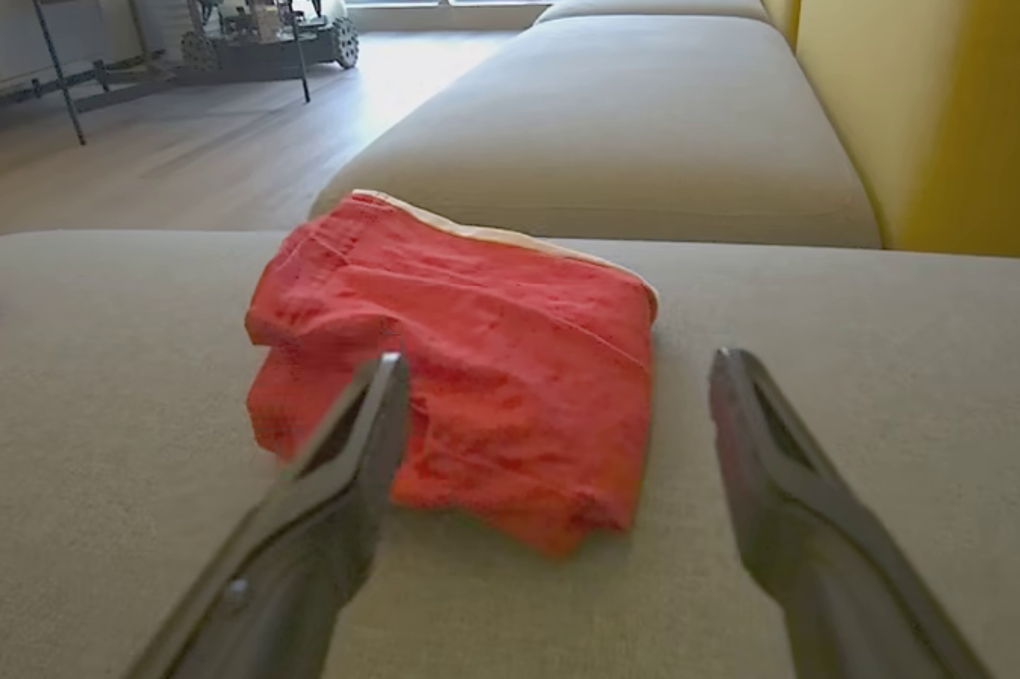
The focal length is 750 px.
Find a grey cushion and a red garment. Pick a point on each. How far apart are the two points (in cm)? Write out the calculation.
Grey cushion: at (637, 123), depth ≈ 84.0 cm
Red garment: at (516, 319), depth ≈ 29.3 cm
Difference in the image plane ≈ 24.3 cm
Depth difference = 84.0 − 29.3 = 54.7 cm
Total distance = √(difference in the image plane² + depth difference²) = √(24.3² + 54.7²) = 59.9 cm
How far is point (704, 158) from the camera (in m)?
0.738
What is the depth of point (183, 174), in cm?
197.6
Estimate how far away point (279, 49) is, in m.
3.006
